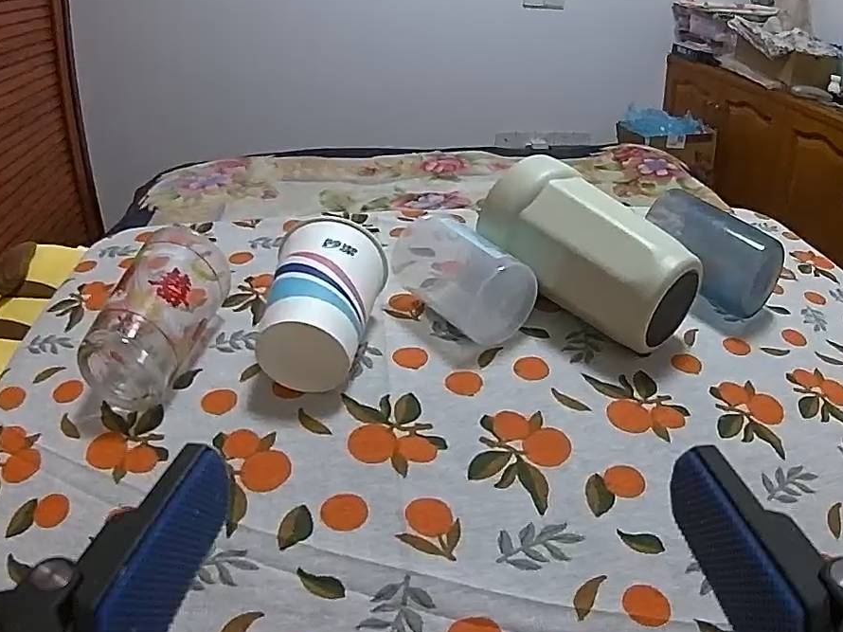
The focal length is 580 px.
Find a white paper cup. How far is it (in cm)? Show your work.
Location: (333, 269)
Edges: (272, 285), (366, 323)
Apparent size = sqrt((366 - 272)**2 + (323 - 285)**2) = 101 px
Real size ~ 5.4 cm
Distance from the camera = focal length * real size / apparent size = 580 * 5.4 / 101 = 31.0 cm
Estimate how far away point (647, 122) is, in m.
2.036
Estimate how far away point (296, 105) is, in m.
2.105
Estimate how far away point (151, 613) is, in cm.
7.5
